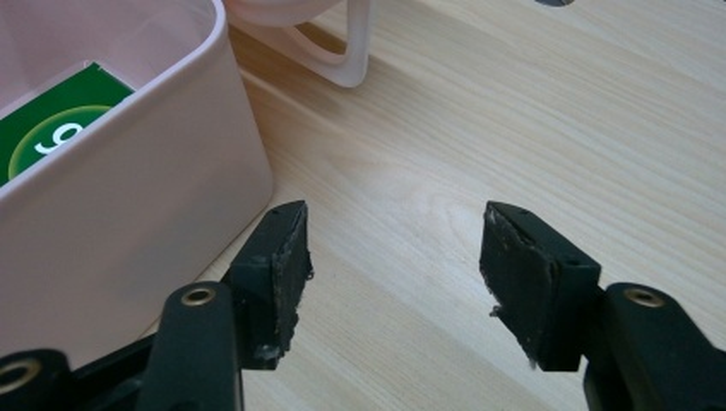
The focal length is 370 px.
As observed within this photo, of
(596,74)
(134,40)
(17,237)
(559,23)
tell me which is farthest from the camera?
(559,23)

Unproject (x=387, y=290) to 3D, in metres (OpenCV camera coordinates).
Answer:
(0.015, 0.049, 0.216)

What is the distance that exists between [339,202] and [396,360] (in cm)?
10.0

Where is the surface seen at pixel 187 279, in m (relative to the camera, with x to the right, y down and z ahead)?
(-0.096, 0.041, 0.203)

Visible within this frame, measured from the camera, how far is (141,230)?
0.489 feet

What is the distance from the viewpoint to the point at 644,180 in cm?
25.5

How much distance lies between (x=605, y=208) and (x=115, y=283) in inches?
11.02

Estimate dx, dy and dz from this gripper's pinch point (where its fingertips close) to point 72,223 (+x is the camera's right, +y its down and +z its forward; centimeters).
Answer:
(-10.2, -0.1, 0.7)

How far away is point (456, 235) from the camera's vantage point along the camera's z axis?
23.3 cm

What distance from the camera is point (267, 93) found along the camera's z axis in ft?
0.92

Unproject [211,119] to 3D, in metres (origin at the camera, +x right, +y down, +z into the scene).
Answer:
(-0.060, -0.034, 0.146)

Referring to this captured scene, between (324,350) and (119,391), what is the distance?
148 mm

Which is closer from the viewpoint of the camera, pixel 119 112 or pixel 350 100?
pixel 119 112

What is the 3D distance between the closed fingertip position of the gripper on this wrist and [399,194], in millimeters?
134

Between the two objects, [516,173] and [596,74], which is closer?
[516,173]

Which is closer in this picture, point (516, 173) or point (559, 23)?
point (516, 173)

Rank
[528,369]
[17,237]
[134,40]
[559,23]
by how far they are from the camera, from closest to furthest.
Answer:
[17,237] < [528,369] < [134,40] < [559,23]

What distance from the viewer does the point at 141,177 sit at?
133 millimetres

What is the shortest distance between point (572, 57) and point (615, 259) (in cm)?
17.7

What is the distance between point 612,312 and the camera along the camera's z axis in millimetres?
63

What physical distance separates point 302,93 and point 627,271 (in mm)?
249

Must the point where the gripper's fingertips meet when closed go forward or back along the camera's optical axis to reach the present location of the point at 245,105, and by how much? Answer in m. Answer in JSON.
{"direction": "forward", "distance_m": 0.051}

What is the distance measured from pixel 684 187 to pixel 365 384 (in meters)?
0.25

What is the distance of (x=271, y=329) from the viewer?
0.07m

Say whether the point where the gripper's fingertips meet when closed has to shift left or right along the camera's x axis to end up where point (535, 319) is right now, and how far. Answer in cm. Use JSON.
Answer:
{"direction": "right", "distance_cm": 2.7}

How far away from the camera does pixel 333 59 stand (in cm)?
25.5

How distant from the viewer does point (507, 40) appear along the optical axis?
0.32 m
